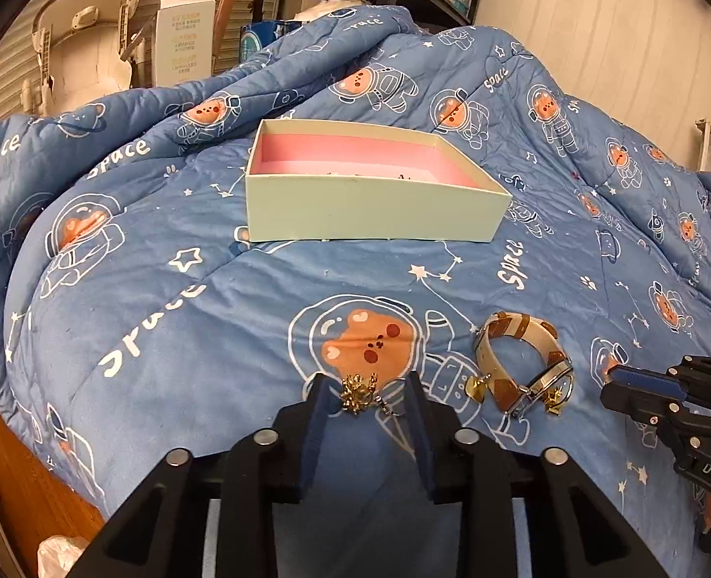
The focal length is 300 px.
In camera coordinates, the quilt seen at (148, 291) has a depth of 14 cm.
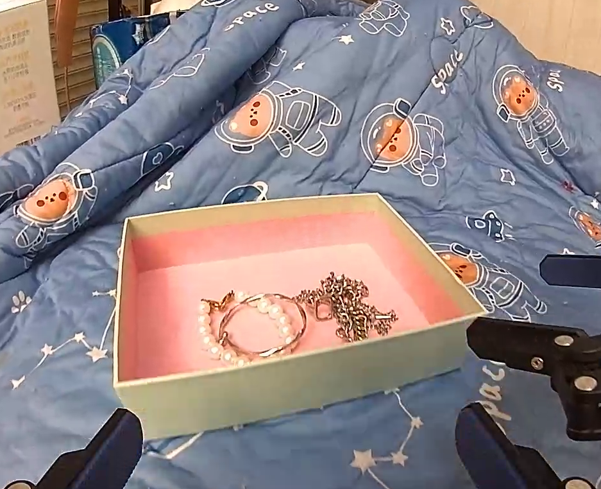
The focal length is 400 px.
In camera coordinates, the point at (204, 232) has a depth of 29 cm.
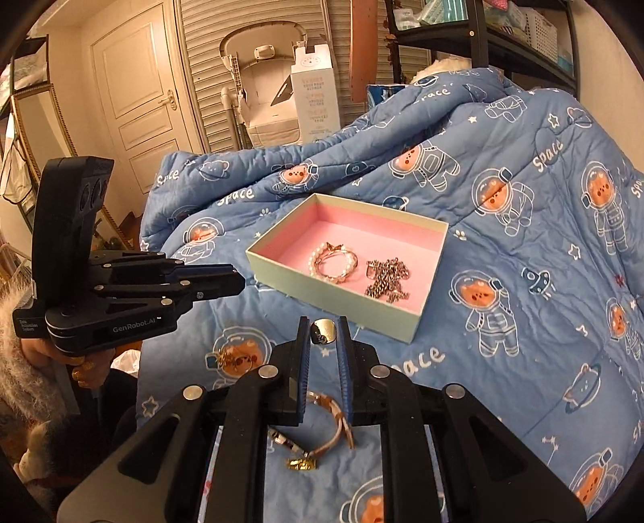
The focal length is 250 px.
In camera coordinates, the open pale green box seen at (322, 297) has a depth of 25 cm.
